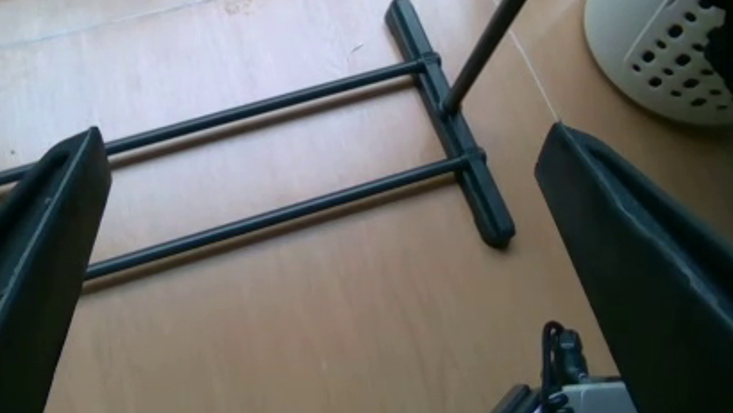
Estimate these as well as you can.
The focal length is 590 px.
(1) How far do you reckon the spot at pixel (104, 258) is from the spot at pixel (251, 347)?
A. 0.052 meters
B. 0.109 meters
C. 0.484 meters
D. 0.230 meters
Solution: D.
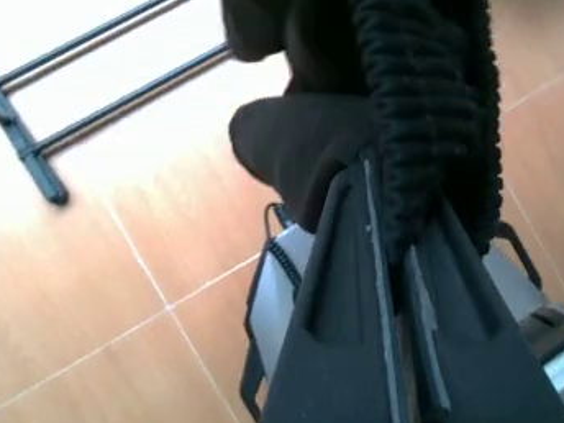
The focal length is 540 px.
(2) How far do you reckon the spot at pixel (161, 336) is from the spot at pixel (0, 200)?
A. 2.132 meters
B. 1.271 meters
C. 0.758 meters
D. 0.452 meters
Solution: D.
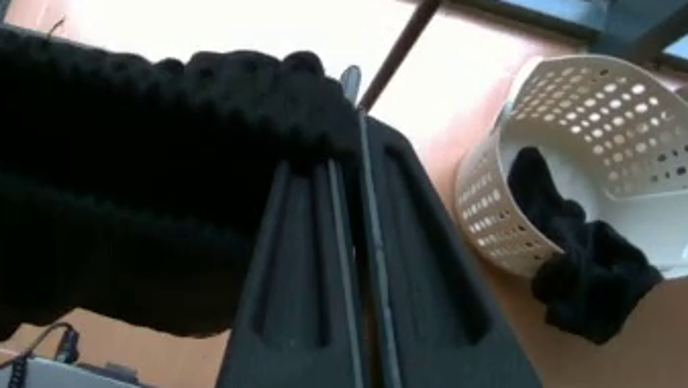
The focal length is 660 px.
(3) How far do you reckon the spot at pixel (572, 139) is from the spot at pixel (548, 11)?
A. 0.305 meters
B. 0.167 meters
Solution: A.
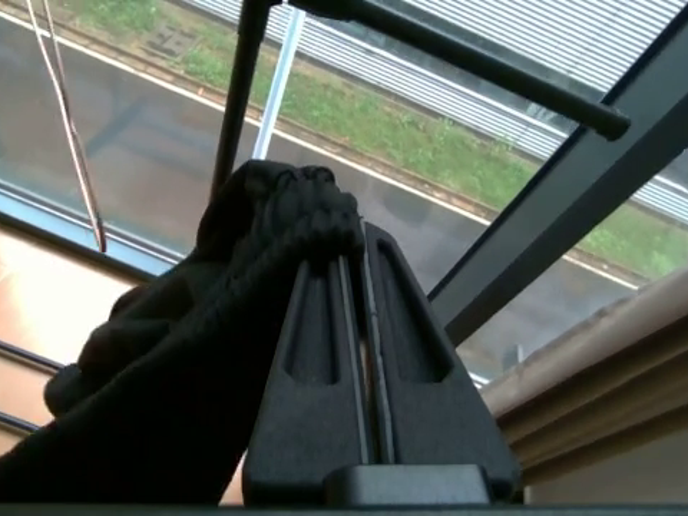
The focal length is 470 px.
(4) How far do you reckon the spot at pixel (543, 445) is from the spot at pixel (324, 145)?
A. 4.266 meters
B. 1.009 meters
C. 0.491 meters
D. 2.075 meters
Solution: B.
